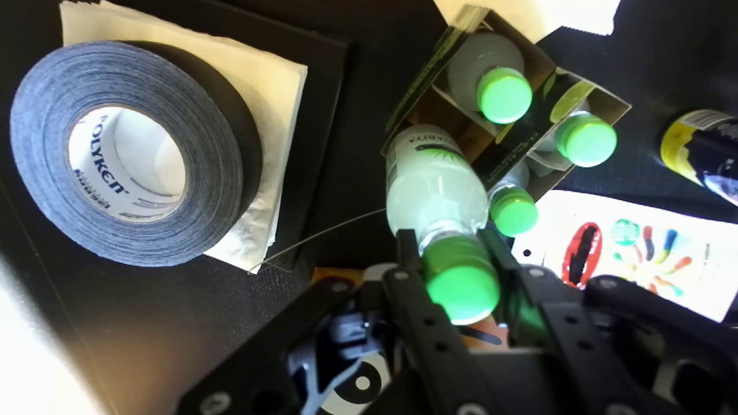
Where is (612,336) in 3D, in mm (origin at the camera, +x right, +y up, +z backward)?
(66, -35, -117)

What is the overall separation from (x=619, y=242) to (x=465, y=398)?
1.336 feet

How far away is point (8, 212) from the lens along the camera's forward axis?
465 mm

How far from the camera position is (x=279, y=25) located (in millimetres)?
328

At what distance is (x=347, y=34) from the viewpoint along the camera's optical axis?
36.4 centimetres

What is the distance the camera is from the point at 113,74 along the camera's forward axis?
0.26 m

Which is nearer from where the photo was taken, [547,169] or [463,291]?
[463,291]

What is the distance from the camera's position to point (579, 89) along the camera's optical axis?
21.9cm

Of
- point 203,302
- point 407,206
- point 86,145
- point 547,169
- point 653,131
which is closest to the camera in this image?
point 407,206

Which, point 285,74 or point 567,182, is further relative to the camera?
point 567,182

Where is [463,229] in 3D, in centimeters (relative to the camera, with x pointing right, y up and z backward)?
(3.7, -0.8, -17.0)

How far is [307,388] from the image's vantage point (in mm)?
102

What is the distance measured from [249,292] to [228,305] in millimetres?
34

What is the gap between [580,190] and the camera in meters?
0.41

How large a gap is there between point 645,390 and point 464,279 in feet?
0.23

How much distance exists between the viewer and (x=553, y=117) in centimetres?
22.2

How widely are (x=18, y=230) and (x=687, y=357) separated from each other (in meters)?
0.60

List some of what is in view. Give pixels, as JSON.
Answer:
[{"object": "glass bottle", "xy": [435, 184]}]
